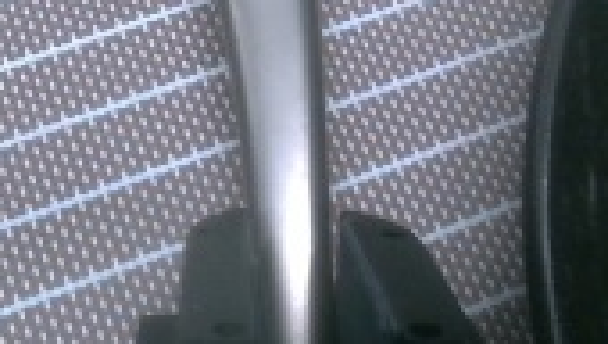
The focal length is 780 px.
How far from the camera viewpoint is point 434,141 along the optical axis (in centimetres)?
12.9

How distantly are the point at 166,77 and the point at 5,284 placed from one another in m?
0.042

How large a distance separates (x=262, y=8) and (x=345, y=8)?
0.033 metres

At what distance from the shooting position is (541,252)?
101 mm

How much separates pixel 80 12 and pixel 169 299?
0.050m

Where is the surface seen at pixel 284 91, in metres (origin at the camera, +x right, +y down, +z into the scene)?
(-0.003, -0.010, 0.100)

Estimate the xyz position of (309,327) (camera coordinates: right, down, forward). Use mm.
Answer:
(0, 19, 93)

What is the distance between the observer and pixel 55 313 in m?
0.112

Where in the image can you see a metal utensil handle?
(273,69)

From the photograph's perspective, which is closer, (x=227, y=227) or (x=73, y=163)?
(x=227, y=227)

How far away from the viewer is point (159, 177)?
0.396ft

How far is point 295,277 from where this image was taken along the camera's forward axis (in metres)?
0.094

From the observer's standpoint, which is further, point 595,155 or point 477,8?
point 477,8

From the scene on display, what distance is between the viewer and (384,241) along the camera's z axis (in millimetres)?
91

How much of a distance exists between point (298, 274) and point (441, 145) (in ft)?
0.146

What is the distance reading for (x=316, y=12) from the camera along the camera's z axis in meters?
0.107

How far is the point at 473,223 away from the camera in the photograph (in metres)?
0.125

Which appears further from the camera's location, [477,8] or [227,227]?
[477,8]
